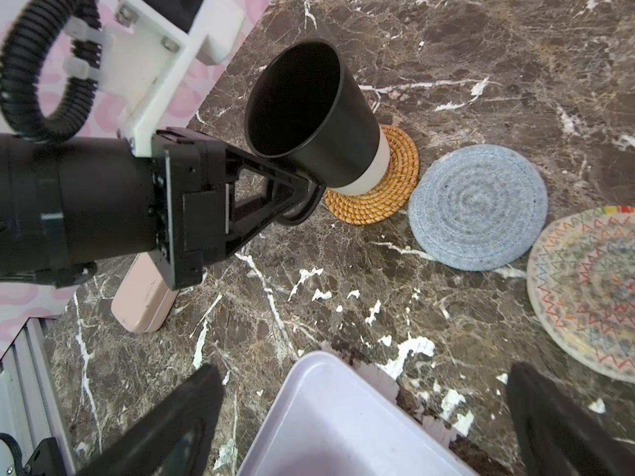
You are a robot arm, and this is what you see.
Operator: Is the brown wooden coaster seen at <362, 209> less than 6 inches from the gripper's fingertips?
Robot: No
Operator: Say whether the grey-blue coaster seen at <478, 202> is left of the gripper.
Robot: No
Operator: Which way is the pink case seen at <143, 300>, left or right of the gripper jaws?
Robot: Left
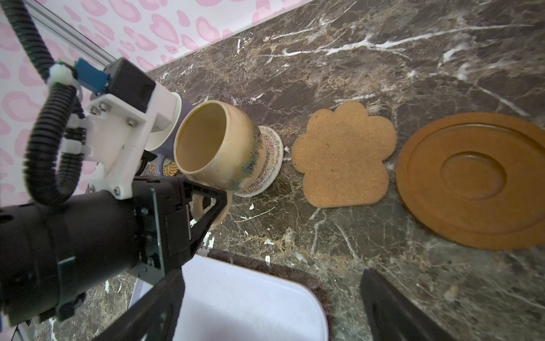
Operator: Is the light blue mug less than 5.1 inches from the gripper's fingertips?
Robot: No
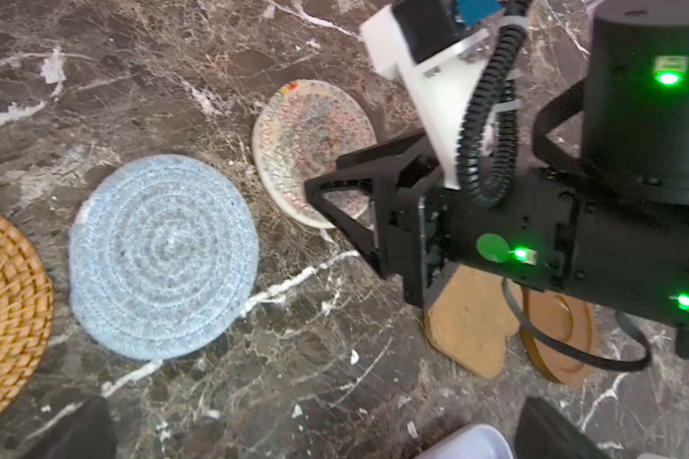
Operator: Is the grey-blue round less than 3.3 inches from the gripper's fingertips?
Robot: No
